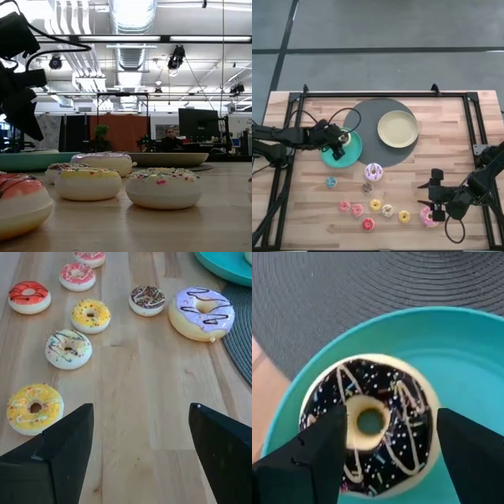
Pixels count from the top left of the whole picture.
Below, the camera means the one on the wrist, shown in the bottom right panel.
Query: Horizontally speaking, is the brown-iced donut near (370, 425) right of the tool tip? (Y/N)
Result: N
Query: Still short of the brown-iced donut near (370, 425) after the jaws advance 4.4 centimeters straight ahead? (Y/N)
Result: N
